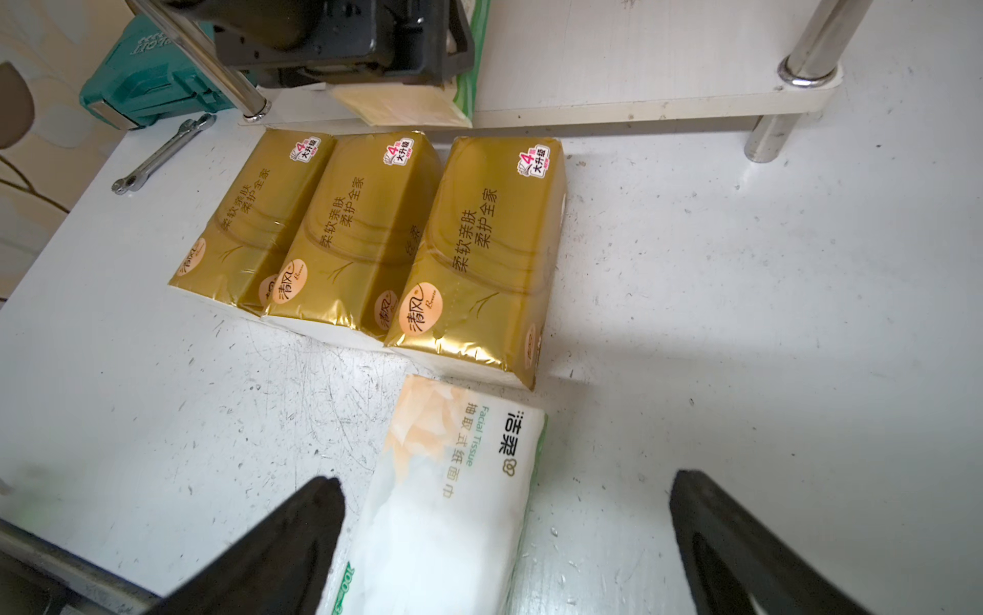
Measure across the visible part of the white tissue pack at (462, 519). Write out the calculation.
Real size ≈ 8.8 cm
Opposite edges: (367, 493), (520, 535)
Size in the image = √((520 − 367)² + (535 − 493)²) = 159 px
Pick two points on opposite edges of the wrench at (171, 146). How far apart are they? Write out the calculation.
Real size ≈ 15.7 cm
Opposite edges: (117, 194), (209, 114)
Size in the image = √((209 − 117)² + (194 − 114)²) = 122 px
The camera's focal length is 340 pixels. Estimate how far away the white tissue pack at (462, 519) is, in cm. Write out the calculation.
Distance = focal length × real size / size in the image = 340 × 8.8 / 159 = 18.8 cm
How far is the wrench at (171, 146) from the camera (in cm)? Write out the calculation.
Distance = focal length × real size / size in the image = 340 × 15.7 / 122 = 43.8 cm
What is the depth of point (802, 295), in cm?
23.5
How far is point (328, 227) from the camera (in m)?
0.25
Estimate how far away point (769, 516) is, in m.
0.20
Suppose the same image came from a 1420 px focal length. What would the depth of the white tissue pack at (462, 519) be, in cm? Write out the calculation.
Distance = focal length × real size / size in the image = 1420 × 8.8 / 159 = 78.6 cm
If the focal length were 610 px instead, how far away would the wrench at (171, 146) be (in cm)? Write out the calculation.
Distance = focal length × real size / size in the image = 610 × 15.7 / 122 = 78.5 cm
